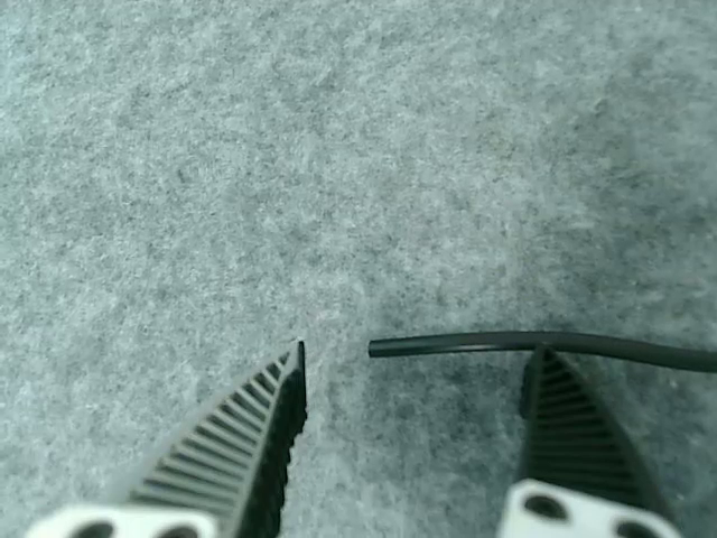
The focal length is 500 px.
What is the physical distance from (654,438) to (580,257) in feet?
0.168

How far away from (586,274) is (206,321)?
4.71 inches

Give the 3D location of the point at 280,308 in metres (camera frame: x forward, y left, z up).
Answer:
(0.165, 0.025, -0.013)

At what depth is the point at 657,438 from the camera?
130 millimetres

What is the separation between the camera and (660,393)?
132mm

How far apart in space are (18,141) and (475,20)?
189 millimetres

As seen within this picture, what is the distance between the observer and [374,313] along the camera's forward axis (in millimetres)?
157

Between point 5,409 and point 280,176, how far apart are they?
128 millimetres

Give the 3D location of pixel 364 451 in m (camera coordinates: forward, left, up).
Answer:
(0.146, -0.002, -0.052)

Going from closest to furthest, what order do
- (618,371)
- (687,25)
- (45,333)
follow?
(618,371) < (687,25) < (45,333)

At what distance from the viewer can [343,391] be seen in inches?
6.01

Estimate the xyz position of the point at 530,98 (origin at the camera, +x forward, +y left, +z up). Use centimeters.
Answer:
(16.3, -5.6, 5.5)

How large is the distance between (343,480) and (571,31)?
0.158 meters

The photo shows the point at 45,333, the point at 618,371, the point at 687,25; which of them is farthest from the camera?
the point at 45,333

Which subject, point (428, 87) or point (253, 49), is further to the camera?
point (253, 49)

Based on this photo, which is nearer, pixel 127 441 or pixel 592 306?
pixel 592 306

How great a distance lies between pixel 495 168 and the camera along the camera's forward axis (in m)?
0.160

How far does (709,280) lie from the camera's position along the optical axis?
0.137 m

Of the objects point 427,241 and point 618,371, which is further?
point 427,241

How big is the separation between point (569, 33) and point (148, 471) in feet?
0.567

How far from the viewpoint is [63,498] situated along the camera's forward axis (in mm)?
164

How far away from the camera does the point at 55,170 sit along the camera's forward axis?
0.663 ft

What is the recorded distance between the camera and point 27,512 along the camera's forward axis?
0.166 metres
